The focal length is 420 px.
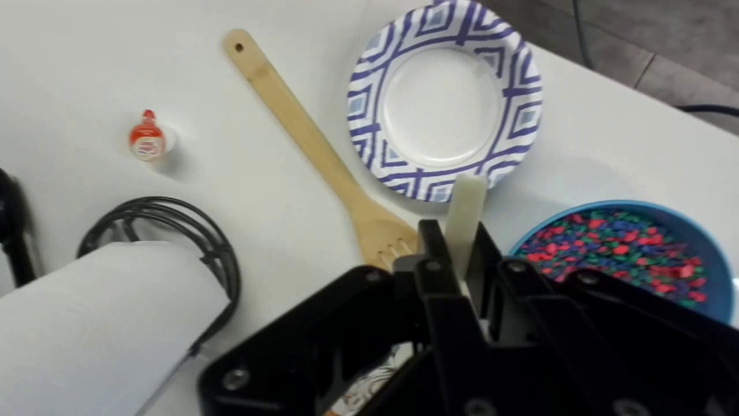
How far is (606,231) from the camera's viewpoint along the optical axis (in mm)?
329

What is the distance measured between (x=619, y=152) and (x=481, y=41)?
0.15 meters

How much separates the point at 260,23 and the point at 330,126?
10.5 cm

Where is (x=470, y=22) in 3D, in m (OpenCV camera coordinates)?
(0.072, -0.139, 0.314)

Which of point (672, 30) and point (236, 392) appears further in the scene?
point (672, 30)

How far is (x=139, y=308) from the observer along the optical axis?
0.32 meters

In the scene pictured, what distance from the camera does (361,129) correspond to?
13.61 inches

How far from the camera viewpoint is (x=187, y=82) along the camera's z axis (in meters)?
0.39

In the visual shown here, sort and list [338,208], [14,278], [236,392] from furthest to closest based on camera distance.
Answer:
[14,278] > [338,208] > [236,392]

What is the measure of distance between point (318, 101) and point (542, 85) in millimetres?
185

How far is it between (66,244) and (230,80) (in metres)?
0.27

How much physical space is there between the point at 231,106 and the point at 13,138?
24.2 cm

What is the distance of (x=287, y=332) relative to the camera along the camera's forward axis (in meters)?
0.10

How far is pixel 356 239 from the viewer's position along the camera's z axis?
407 millimetres

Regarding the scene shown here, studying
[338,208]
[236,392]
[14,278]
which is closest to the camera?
[236,392]

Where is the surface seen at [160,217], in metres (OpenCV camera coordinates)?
(-0.202, 0.007, 0.404)

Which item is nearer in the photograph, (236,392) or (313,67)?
(236,392)

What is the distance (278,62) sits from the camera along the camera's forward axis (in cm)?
37.3

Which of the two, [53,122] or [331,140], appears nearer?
[331,140]

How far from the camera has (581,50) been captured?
1085 mm

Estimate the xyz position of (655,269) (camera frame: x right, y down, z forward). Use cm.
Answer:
(22.4, 4.7, 33.6)

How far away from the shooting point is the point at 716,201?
1.160 ft

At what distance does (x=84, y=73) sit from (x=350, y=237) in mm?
297
